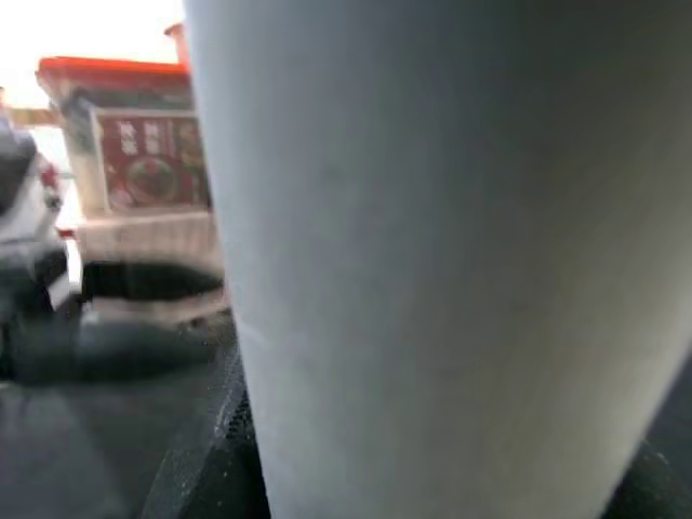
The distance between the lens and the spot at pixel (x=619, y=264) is 1.6 inches.
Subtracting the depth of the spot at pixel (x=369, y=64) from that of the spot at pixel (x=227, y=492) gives 0.8 inches.
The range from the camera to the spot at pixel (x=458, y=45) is 1.6 inches.
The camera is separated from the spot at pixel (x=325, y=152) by 1.7 inches.
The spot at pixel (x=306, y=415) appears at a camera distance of 2.3 inches.
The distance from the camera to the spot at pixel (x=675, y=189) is 1.6 inches.
